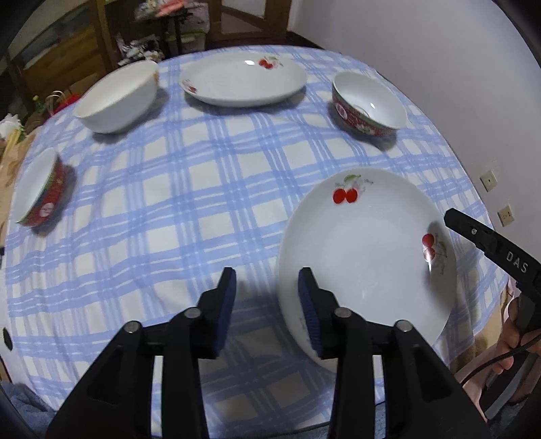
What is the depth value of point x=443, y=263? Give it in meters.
0.16
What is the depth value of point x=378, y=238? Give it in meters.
0.18
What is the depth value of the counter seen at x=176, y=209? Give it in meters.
0.18
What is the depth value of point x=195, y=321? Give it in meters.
0.07
